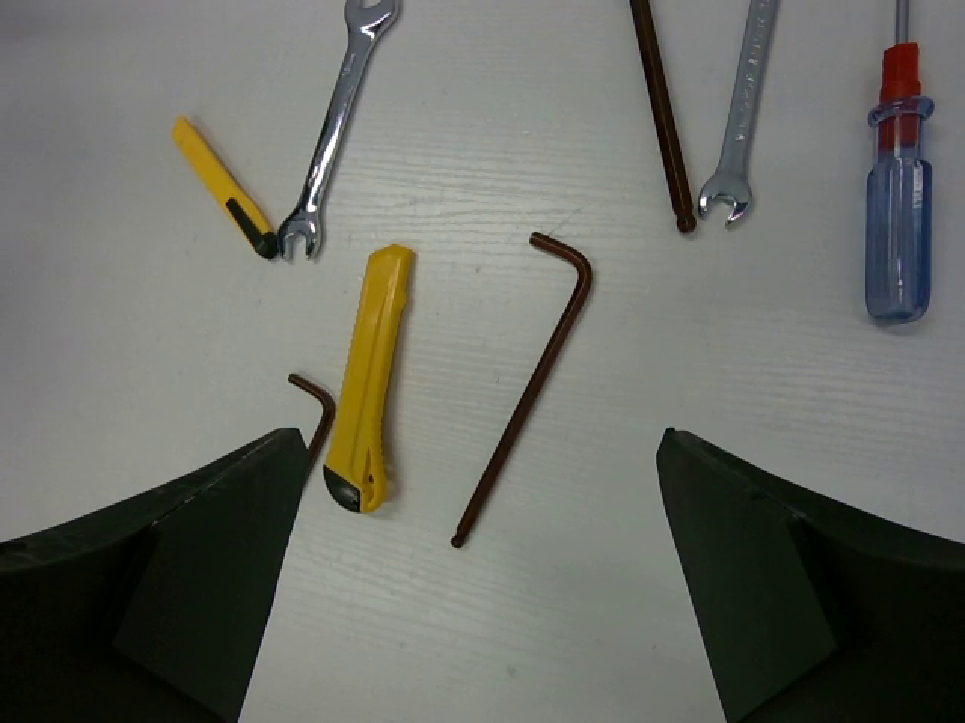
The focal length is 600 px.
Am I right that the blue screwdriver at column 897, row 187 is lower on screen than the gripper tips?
No

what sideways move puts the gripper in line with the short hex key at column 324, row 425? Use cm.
left 7.6

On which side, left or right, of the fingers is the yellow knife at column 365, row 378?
left

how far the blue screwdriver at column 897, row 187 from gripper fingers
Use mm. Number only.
185

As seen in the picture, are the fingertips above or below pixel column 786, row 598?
Above

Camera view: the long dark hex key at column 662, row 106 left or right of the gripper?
right

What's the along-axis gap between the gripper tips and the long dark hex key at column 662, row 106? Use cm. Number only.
16.0

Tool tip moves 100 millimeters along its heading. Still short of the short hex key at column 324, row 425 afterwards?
No

